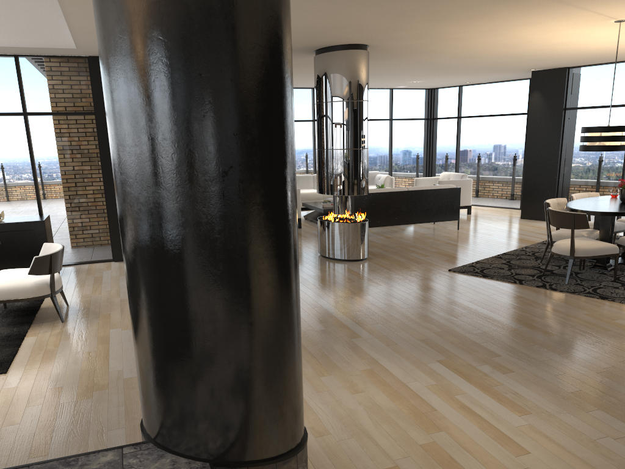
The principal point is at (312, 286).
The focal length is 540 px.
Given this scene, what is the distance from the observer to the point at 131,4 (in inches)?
79.2

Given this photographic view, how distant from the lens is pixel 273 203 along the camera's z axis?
218 cm

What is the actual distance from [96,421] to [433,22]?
16.0ft

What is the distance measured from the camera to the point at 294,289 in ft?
7.72

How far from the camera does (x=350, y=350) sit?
4.26 meters

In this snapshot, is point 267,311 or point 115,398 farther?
point 115,398

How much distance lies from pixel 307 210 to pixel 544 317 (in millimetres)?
8325

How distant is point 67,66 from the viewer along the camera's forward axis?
7.01 m

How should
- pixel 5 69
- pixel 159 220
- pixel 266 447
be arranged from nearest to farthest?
pixel 159 220
pixel 266 447
pixel 5 69

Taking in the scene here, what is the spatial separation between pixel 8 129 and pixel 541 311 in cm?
676

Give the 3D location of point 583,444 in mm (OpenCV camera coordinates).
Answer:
(1456, 853, 2898)

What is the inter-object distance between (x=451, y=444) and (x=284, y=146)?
1832mm

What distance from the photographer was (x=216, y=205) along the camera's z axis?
213cm

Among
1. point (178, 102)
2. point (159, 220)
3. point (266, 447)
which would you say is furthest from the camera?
point (266, 447)

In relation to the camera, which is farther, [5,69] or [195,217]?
[5,69]

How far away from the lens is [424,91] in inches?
514

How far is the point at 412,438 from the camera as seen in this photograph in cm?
301

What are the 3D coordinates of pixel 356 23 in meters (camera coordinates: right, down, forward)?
(0.44, -2.65, 5.44)

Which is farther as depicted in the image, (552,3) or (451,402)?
(552,3)

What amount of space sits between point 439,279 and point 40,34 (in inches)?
215

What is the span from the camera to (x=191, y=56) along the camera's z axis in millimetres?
1987

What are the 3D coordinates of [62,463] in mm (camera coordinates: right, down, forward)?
(-1141, 811, 2460)

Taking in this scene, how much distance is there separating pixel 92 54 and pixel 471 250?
576 cm
